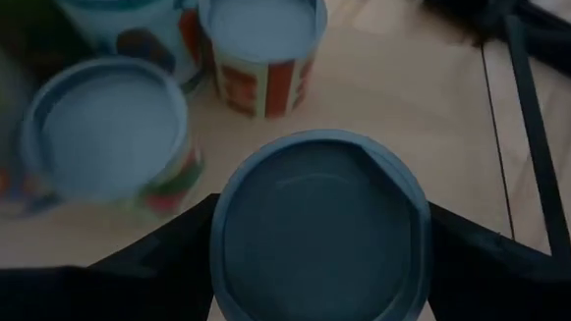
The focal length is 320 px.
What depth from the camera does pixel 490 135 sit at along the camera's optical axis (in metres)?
0.214

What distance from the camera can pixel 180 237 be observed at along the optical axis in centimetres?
7.3

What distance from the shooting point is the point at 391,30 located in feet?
1.394

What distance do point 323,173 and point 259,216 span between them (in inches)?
0.86

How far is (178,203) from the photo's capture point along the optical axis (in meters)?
0.175

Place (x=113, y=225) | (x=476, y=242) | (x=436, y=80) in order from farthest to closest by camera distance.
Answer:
(x=436, y=80)
(x=113, y=225)
(x=476, y=242)

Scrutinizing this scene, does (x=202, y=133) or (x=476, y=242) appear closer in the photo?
(x=476, y=242)

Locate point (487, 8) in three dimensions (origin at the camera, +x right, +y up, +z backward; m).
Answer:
(0.270, 0.203, -0.412)

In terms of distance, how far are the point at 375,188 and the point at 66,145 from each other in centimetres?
12.6

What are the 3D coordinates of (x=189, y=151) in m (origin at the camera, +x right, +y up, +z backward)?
(-0.046, 0.004, -0.153)

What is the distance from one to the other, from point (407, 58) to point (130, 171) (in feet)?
0.657

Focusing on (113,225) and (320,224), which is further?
(113,225)

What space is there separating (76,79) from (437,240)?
159 millimetres

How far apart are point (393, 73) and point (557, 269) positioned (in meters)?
0.189

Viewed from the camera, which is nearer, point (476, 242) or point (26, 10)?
point (476, 242)

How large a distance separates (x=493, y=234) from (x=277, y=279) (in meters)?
0.057

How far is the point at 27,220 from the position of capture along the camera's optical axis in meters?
0.171

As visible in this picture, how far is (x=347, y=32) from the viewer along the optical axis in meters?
0.236

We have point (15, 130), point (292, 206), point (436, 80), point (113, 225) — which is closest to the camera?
point (292, 206)

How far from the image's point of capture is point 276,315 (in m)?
0.090

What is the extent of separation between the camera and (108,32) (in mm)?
140

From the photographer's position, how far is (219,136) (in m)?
0.197

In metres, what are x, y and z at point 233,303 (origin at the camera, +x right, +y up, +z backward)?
(-0.014, -0.039, -0.086)
